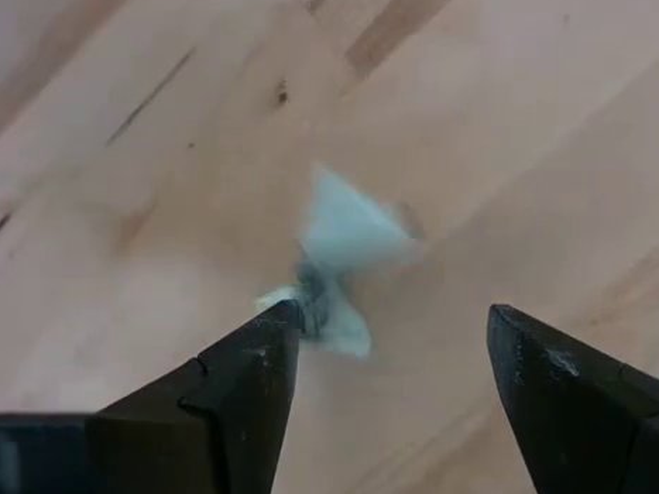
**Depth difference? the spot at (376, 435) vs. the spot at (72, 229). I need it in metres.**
0.029 m

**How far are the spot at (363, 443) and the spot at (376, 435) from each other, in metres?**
0.005 m

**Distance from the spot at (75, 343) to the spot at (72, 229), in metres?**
0.031 m

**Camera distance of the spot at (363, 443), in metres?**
0.139 m

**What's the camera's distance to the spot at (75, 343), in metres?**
0.119 m

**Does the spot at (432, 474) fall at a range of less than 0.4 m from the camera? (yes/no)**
Yes

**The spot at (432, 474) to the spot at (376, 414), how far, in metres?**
0.033 m

